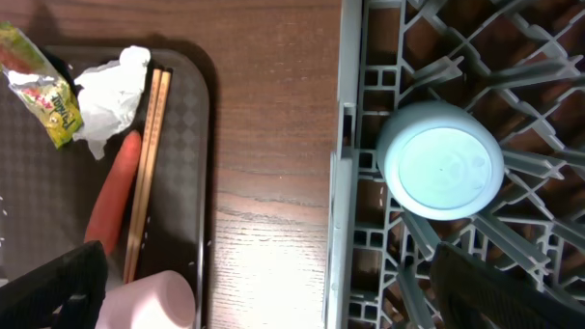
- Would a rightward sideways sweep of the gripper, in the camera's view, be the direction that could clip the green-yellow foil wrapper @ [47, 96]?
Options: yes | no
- no
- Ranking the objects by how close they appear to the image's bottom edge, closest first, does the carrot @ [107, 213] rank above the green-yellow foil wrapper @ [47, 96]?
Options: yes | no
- yes
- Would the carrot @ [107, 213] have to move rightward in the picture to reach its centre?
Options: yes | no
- yes
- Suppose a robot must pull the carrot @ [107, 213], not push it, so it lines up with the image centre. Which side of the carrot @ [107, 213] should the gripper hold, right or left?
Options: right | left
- right
